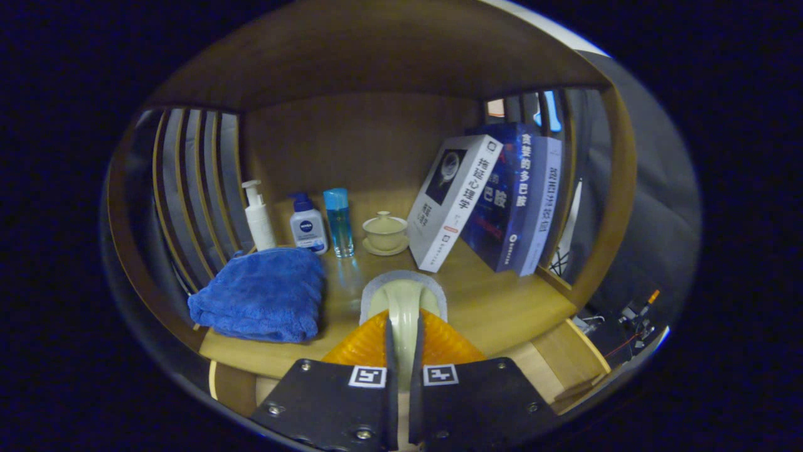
is the lidded tea bowl thinner than 4 inches across Answer: Yes
Which of the folded blue towel and the lidded tea bowl is at the front, depth-wise? Answer: folded blue towel
Looking at this photo, is the wooden countertop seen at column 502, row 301 or the white pump bottle farther from where the picture was taken? Answer: white pump bottle
